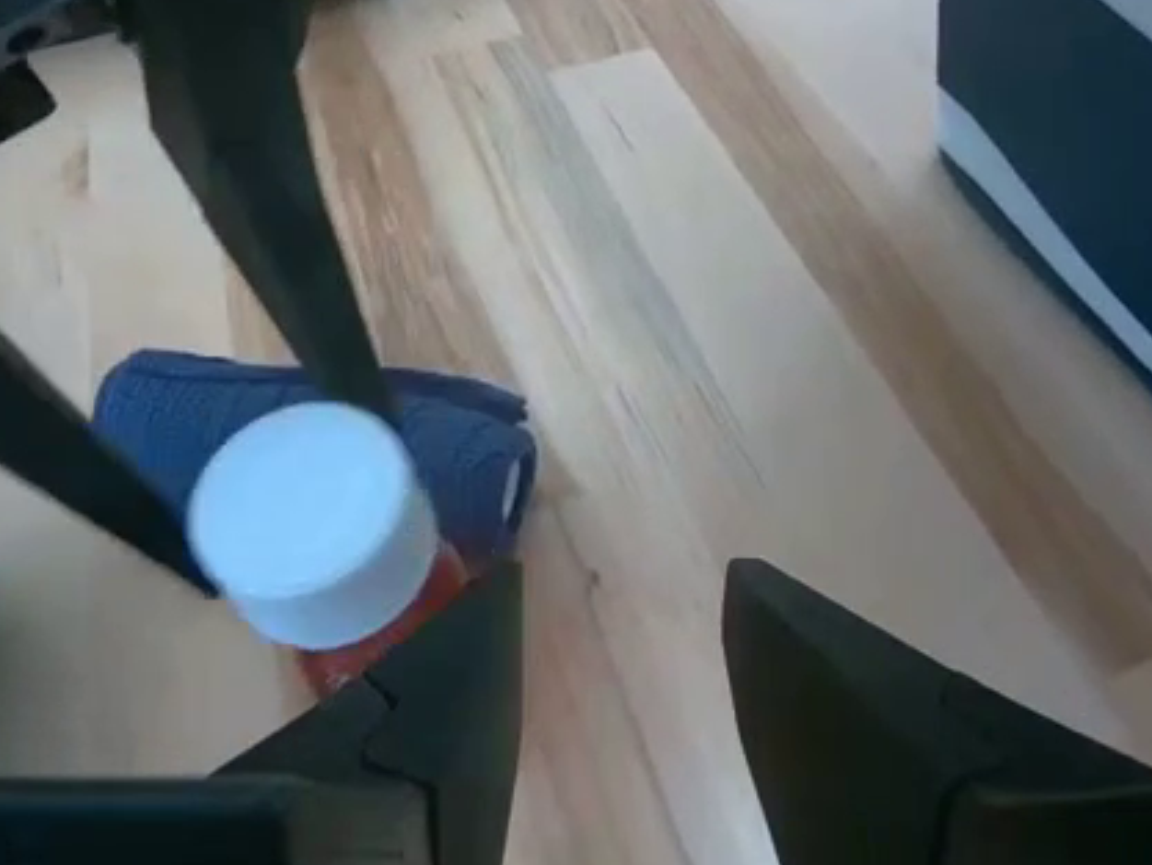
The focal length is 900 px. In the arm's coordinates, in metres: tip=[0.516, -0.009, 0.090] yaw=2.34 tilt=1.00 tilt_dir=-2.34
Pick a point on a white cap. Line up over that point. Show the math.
White cap: pixel (310, 526)
Spot straight below the gripper: (614, 811)
Offset right in the image ≈ -0.040 m
Offset up in the image ≈ 0.011 m
Image right, in the arm's axes = (cos(yaw), sin(yaw)) = (cos(2.34), sin(2.34)) = (-0.696, 0.718)
Image up, in the arm's axes = (-sin(yaw), cos(yaw)) = (-0.718, -0.696)
Move = offset right × image right + offset up × image up = -0.040 × (-0.696, 0.718) + 0.011 × (-0.718, -0.696) = (0.020, -0.036) m
Goal = tip + move = (0.516, -0.009) + (0.020, -0.036) = (0.536, -0.045) m
Distance to move = √(0.020² + (-0.036)²) = 0.041 m
Lined up before moving (within 0.02 m)? 0.041 ≥ 0.02, so no
